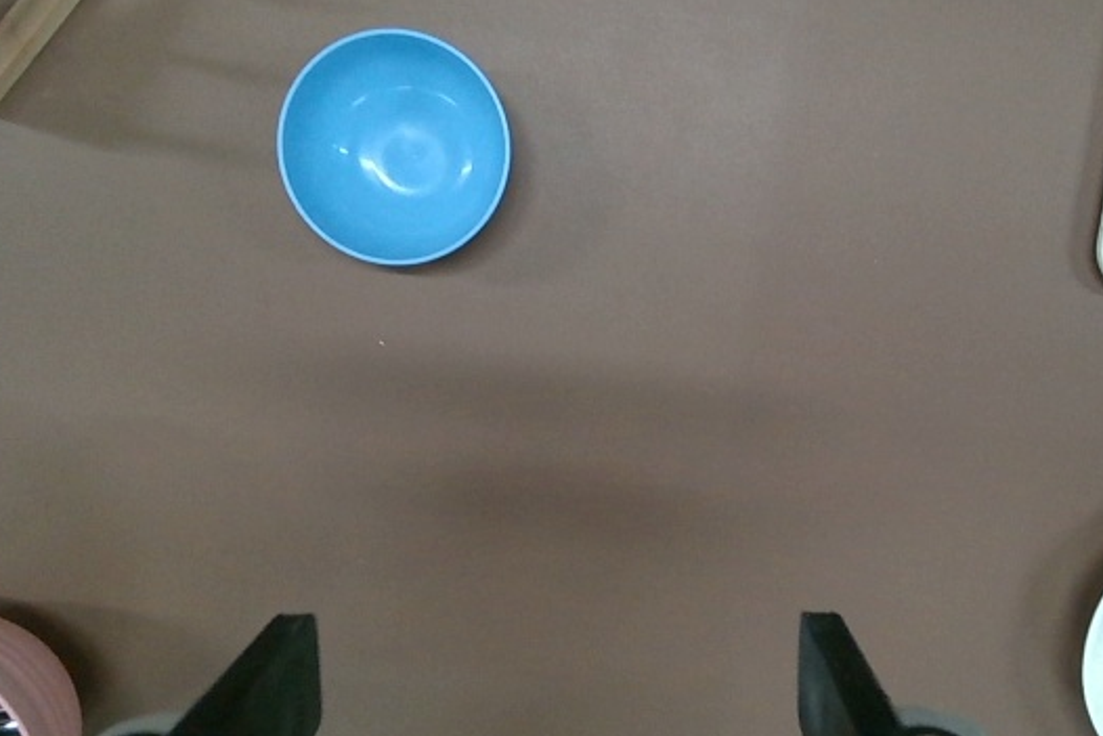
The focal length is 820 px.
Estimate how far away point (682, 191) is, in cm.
52.5
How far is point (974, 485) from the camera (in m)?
0.555
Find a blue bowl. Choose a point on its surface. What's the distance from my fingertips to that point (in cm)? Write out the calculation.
Where the fingertips would meet: at (561, 631), depth: about 16.4 cm
Blue bowl: at (393, 124), depth: about 50.2 cm
Ahead = object depth - fingertip depth = 50.2 - 16.4 = 33.8 cm
Right of the fingertips: about -12.6 cm
Down from the fingertips: about -18.6 cm
Distance = sqrt(ahead^2 + right^2 + down^2) = sqrt(33.8^2 + (-12.6)^2 + (-18.6)^2) = 40.6 cm
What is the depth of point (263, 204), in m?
0.520
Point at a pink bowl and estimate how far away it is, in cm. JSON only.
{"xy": [3, 655], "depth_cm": 49.3}
